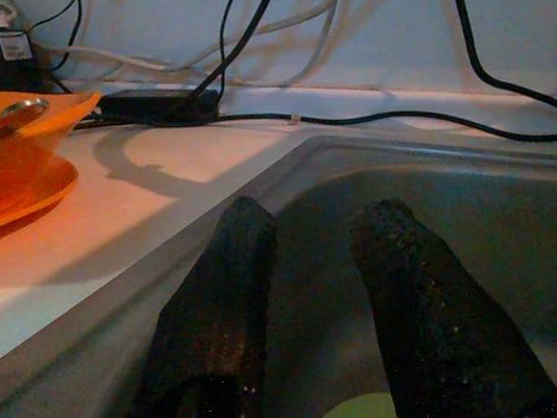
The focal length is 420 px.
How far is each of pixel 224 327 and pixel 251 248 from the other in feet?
0.068

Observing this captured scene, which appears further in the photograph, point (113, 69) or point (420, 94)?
point (113, 69)

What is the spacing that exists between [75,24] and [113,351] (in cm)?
54.0

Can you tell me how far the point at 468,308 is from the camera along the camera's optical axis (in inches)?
2.50

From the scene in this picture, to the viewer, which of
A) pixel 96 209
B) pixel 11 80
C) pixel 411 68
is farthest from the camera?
pixel 11 80

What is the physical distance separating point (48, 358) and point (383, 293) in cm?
12.2

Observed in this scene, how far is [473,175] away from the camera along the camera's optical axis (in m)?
0.325

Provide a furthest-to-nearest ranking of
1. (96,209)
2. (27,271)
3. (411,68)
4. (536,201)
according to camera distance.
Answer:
1. (411,68)
2. (536,201)
3. (96,209)
4. (27,271)

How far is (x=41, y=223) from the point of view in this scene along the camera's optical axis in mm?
259

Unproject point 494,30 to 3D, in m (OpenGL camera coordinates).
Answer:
(0.192, 0.158, -0.359)

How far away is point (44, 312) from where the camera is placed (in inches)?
7.05

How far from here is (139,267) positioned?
20.2 cm

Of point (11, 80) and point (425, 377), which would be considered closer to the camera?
point (425, 377)

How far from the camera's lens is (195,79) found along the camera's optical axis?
492 mm

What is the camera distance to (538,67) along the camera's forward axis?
358mm

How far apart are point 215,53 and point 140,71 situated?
0.397 feet

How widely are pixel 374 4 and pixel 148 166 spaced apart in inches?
10.30

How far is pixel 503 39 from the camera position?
359mm

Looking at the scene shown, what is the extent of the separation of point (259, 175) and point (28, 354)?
202 mm

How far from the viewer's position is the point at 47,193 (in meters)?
0.266

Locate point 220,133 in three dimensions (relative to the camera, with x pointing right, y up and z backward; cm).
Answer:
(-6.0, 7.8, -43.3)

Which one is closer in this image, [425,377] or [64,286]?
[425,377]

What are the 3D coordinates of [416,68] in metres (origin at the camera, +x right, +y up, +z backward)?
(0.136, 0.139, -0.404)
